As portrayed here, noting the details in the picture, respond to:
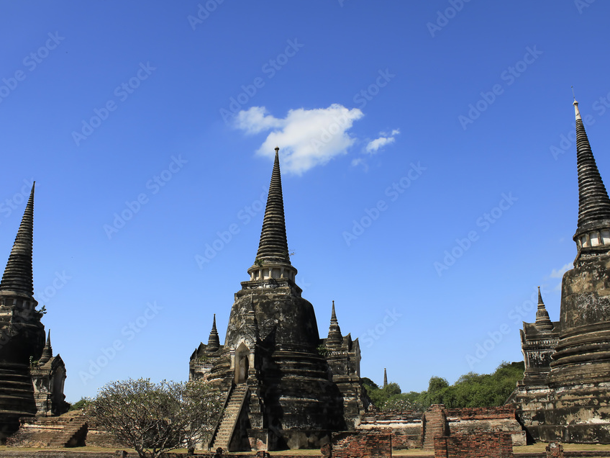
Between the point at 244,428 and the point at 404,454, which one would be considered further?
the point at 244,428

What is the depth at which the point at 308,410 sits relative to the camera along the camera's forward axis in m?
28.7

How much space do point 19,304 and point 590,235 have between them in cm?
3585

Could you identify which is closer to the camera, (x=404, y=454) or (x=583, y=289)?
(x=404, y=454)

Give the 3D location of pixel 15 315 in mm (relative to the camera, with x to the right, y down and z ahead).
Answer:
(-19637, 5832, 36743)

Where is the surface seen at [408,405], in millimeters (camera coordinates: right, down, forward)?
(13072, 22295, 68967)

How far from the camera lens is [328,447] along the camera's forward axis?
1853cm

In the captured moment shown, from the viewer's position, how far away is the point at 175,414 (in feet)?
72.5

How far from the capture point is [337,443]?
60.6 ft

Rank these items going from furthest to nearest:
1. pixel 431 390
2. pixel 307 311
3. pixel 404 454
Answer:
pixel 431 390, pixel 307 311, pixel 404 454

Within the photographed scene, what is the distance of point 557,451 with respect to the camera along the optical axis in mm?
17507

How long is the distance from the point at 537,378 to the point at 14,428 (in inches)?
1343

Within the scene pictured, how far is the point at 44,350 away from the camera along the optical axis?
3764 cm

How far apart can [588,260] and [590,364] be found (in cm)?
564

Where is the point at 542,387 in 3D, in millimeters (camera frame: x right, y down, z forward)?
(12404, 8243, 28424)

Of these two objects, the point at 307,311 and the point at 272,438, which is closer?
the point at 272,438

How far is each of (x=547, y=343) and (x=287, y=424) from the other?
2368 cm

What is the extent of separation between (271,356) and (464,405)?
4162cm

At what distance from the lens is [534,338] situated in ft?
139

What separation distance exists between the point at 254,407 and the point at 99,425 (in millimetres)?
8350

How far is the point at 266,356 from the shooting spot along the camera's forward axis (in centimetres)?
2982

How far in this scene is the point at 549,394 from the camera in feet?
81.3

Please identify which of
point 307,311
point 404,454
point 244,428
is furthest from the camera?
point 307,311
